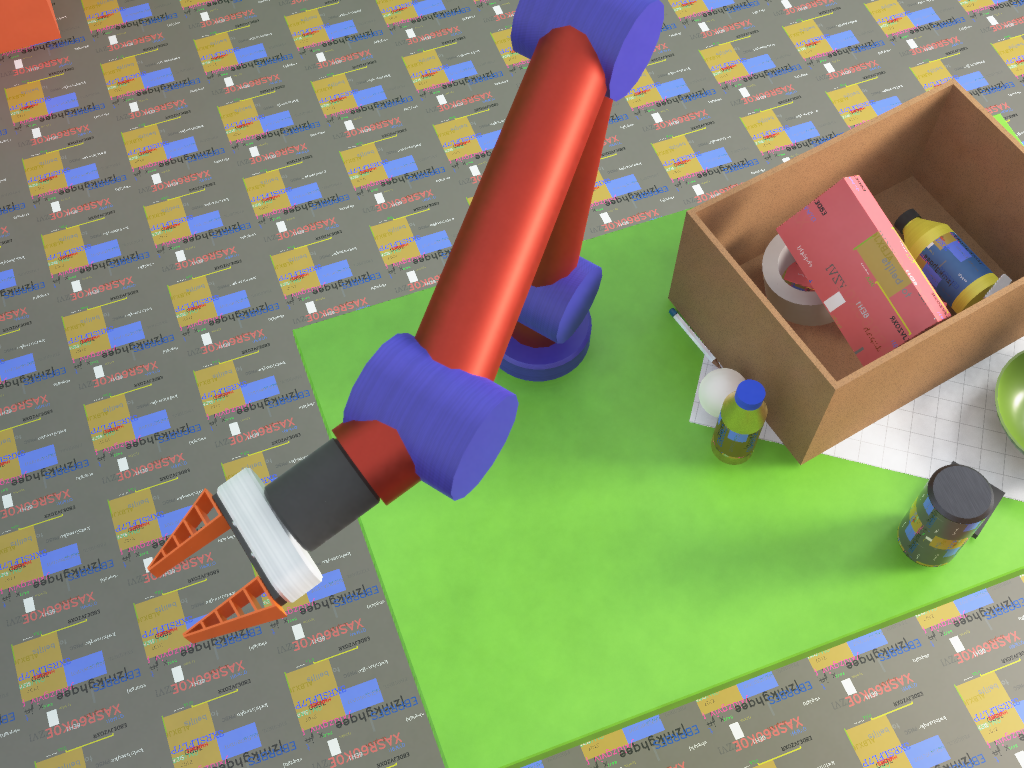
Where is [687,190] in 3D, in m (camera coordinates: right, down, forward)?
(0.346, -0.382, 2.565)

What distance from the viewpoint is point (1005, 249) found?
1562 millimetres

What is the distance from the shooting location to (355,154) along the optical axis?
259.9 centimetres

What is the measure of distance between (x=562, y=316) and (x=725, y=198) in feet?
0.744

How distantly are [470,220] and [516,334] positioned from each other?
417 mm

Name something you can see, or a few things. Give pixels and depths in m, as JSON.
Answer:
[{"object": "bottle", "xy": [740, 423], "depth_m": 1.373}, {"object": "pencil", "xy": [694, 337], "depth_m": 1.524}]

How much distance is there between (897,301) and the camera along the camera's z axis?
1.365 metres

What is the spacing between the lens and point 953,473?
131.2 cm

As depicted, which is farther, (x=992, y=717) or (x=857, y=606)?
(x=992, y=717)

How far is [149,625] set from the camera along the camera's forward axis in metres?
2.106

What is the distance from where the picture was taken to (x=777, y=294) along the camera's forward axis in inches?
57.67

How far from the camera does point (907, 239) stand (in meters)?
1.560

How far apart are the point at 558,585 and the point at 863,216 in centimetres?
50.5

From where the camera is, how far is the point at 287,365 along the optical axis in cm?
235.3

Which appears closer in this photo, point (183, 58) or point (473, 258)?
point (473, 258)

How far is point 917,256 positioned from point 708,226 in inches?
10.95

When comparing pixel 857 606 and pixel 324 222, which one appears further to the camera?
pixel 324 222

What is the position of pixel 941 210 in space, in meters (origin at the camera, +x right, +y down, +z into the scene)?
(0.537, -0.217, 1.627)
